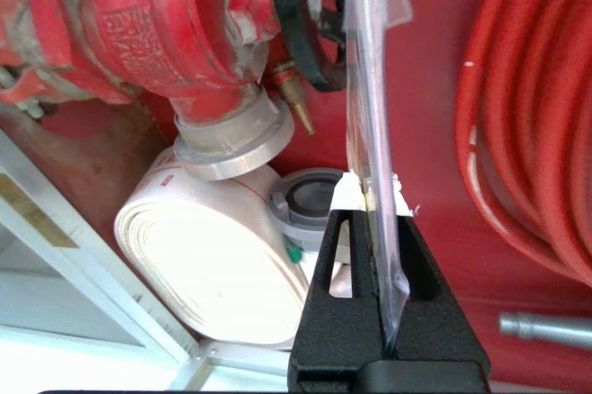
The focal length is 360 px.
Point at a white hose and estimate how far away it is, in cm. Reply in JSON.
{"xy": [199, 239], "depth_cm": 36.6}
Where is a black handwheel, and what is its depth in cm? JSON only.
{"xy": [303, 29], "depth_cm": 18.0}
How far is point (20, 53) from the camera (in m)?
0.26
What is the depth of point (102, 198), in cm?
37.3
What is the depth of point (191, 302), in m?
0.45
